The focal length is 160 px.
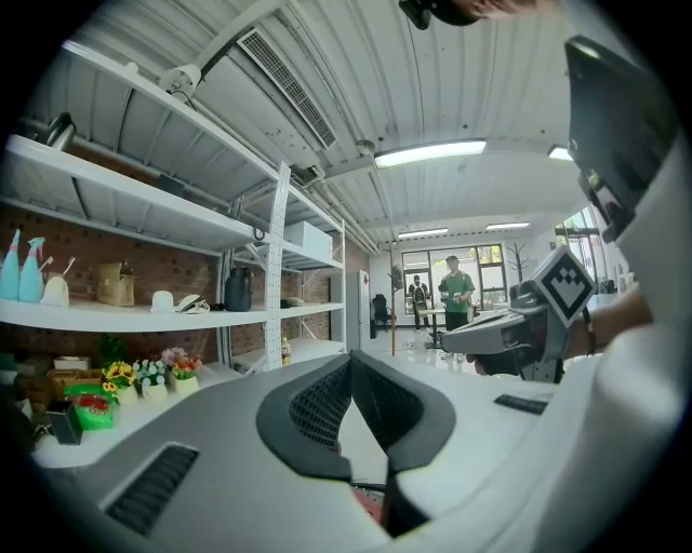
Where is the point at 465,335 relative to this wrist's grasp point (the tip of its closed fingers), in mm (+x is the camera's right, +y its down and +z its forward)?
(126, 14, 50)

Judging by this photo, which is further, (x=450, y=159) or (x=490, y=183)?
(x=490, y=183)

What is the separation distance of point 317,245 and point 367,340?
6.653 feet

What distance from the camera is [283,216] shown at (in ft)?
3.122

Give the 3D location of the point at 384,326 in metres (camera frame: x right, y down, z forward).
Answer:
(1.107, 1.590, 5.025)

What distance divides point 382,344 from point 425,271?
2991 millimetres

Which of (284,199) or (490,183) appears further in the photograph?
(490,183)

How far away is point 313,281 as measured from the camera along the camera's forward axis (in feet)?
7.813

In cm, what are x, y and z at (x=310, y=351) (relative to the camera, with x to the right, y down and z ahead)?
(-35.3, 68.2, 139.3)

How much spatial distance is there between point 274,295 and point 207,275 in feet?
2.231

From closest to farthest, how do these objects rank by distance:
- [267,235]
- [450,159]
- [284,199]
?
[267,235] → [284,199] → [450,159]

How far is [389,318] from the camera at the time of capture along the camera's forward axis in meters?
4.988

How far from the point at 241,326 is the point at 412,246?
207.45 inches

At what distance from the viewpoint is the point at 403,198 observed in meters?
2.824

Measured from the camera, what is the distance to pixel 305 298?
2184mm

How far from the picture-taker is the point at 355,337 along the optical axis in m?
2.474

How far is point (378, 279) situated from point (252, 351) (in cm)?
448.2

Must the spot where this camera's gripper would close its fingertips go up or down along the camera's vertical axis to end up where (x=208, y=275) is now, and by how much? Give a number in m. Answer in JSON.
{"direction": "up", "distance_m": 0.062}

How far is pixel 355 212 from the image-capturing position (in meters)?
3.346

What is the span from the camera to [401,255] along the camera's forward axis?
17.749ft

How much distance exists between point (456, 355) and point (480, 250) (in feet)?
13.702

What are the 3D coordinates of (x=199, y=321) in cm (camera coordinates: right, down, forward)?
(-56.0, 16.6, 47.2)

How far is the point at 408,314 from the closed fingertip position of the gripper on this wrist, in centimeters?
532.6

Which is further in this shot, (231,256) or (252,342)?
(252,342)

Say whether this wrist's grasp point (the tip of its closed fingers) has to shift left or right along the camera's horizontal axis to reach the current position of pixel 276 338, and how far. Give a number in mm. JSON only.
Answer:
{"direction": "left", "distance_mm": 415}

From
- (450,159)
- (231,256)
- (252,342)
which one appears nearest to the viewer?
(231,256)

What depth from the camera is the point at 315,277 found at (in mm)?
2436
